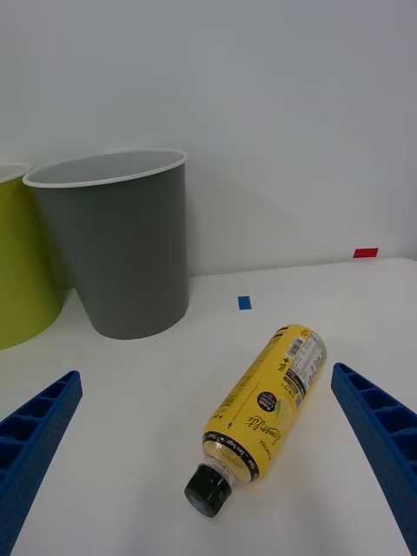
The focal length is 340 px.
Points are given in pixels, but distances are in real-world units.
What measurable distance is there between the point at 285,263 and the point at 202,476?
447 mm

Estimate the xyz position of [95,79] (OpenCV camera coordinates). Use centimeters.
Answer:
(-15.5, -28.4, 47.7)

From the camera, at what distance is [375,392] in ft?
0.382

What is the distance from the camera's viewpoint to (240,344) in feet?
1.515

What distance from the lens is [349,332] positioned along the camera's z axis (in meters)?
0.462

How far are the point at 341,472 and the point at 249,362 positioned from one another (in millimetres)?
160

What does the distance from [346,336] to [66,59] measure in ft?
1.762

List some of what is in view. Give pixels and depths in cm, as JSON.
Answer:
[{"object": "bottle", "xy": [265, 404], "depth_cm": 29.8}]

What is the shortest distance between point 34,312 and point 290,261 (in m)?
0.441

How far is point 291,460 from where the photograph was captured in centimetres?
31.4

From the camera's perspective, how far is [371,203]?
583 mm

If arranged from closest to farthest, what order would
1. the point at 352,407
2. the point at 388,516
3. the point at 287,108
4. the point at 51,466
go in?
1. the point at 352,407
2. the point at 388,516
3. the point at 51,466
4. the point at 287,108

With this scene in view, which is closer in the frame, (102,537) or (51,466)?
(102,537)

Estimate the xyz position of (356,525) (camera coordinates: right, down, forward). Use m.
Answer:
(0.118, 0.191, 0.264)

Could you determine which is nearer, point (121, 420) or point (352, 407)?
point (352, 407)

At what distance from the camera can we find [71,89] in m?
0.483

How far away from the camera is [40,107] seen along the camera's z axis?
19.46 inches

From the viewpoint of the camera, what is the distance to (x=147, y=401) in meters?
0.389
